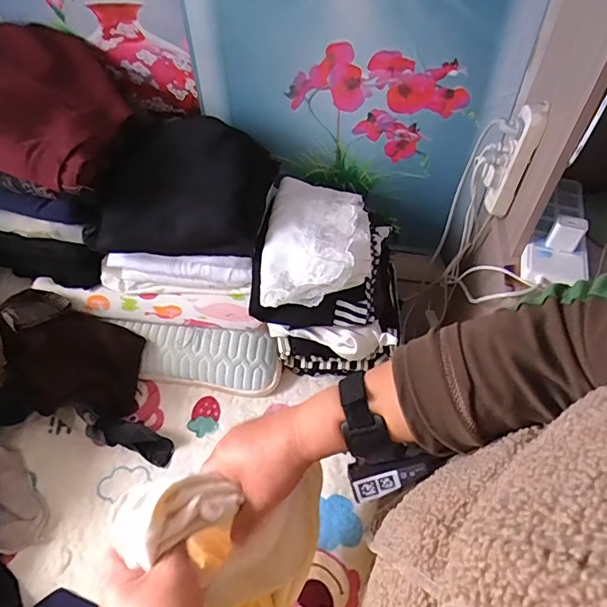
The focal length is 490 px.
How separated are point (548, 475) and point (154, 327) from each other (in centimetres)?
91.0

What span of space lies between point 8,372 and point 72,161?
1.317ft

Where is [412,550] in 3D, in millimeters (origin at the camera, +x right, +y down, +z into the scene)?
(68, 154, 305)

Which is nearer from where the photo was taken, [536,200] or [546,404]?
[546,404]

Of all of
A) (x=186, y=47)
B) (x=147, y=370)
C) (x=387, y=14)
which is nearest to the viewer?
(x=387, y=14)

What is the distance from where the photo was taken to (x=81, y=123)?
82.8 cm

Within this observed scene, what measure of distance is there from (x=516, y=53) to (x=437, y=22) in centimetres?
14.1

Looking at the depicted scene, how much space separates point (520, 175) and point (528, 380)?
0.628 metres

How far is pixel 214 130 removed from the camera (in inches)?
35.61

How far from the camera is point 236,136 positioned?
89.1 cm

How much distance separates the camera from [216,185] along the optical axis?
2.800 ft

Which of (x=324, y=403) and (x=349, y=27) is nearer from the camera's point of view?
(x=324, y=403)

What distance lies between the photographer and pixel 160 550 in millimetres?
378

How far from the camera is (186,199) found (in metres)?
0.847

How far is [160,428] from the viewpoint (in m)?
0.977

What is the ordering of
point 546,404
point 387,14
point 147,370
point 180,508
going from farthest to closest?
point 147,370
point 387,14
point 180,508
point 546,404

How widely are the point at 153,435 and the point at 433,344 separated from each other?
2.357ft

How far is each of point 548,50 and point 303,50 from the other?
0.437m

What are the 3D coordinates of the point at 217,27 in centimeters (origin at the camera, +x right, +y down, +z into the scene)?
(-15.3, -49.2, 87.1)

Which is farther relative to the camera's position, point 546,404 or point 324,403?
point 324,403

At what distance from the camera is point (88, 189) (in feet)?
2.780

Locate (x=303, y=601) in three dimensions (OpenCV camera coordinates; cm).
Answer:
(0.1, 47.9, 78.5)

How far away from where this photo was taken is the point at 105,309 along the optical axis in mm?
1025
